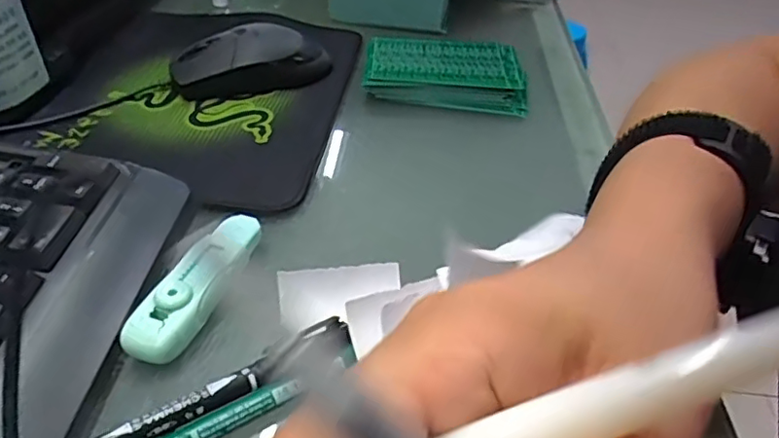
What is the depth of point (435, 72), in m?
0.418
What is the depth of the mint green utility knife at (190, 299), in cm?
26.8
